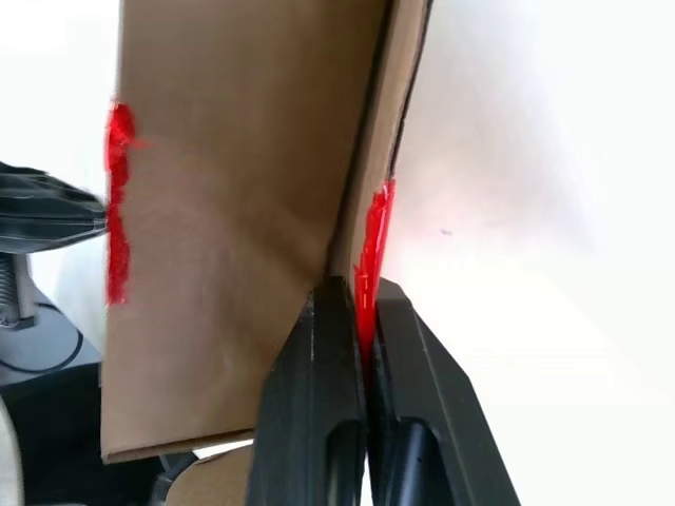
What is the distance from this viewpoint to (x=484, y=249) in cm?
15.5

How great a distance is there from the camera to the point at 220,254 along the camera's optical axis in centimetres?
10.8

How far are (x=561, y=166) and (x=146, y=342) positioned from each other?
0.447ft

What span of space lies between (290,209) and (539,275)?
0.092 meters

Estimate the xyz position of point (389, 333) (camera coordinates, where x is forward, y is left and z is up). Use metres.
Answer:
(0.066, -0.009, -0.013)

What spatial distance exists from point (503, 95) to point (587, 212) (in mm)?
48

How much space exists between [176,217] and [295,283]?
38 millimetres

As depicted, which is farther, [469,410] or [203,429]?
[203,429]

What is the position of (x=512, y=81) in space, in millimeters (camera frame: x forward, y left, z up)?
(140, -61, 58)

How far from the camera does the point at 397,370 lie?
62 mm

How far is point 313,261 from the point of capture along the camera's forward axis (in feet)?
0.401

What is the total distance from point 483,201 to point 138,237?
0.379ft

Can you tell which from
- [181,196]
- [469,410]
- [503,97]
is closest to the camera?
[469,410]

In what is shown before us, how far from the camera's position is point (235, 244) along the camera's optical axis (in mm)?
110

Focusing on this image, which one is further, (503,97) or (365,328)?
(503,97)

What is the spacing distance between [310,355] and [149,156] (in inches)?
2.48

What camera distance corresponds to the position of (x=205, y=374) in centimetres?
10.9

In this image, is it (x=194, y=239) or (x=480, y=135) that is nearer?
(x=194, y=239)

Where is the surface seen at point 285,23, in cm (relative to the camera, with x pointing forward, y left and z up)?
(10.9, 1.2, 6.0)

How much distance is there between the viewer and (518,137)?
5.58 inches

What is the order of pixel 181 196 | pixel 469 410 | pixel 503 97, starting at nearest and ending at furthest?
pixel 469 410, pixel 181 196, pixel 503 97

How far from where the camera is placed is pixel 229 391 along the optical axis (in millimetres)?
111

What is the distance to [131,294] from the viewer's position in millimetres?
99
